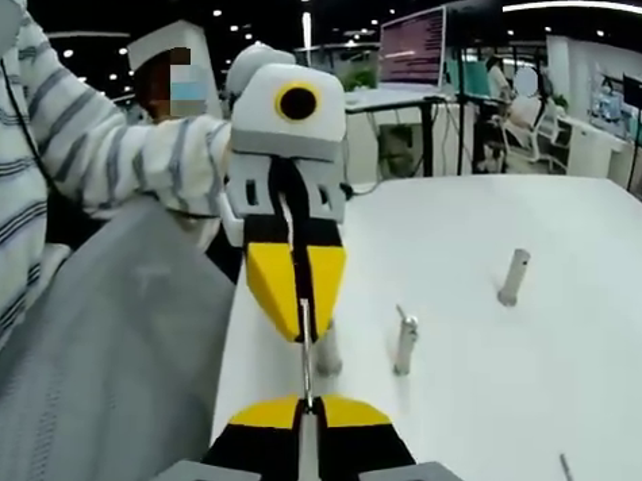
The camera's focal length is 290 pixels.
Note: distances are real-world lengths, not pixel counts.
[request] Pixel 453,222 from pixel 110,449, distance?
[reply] 51.4cm
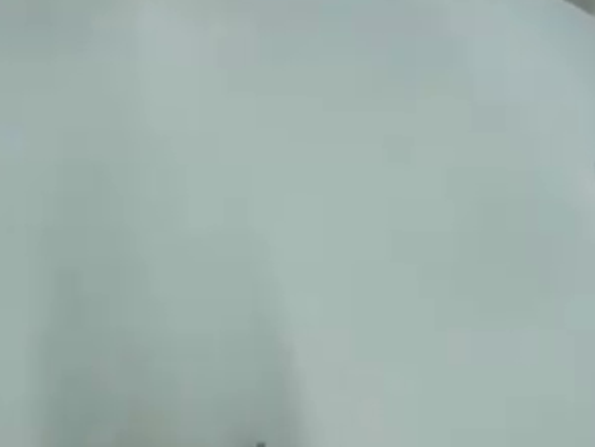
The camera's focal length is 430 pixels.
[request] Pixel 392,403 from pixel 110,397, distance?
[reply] 9.3cm
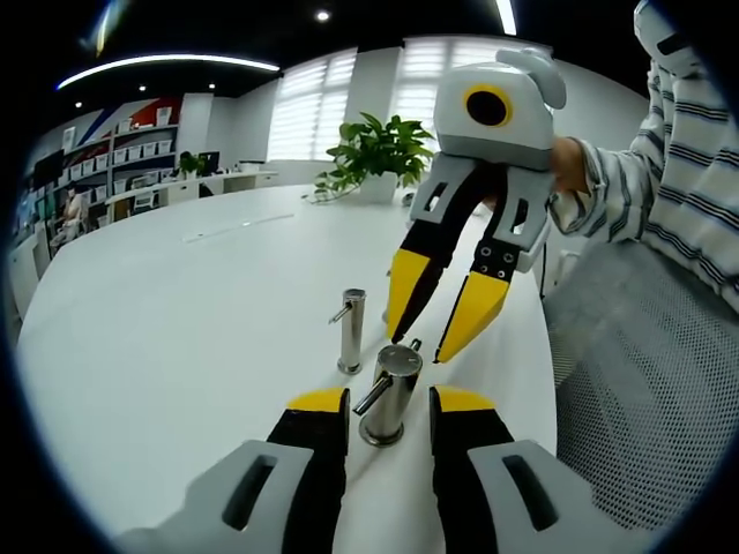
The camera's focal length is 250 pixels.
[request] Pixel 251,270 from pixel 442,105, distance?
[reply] 28.1cm
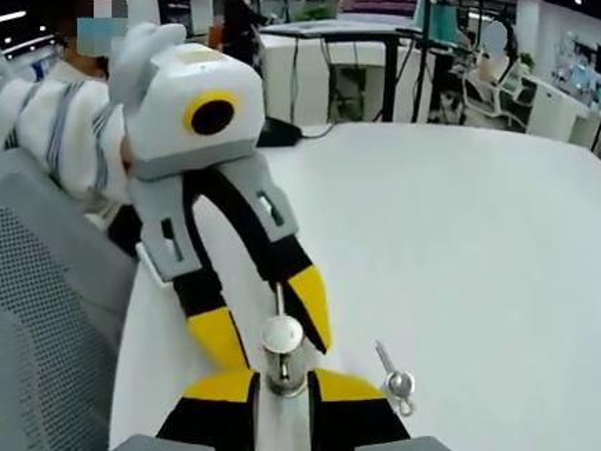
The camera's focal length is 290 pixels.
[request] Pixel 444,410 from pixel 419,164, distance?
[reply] 31.3cm
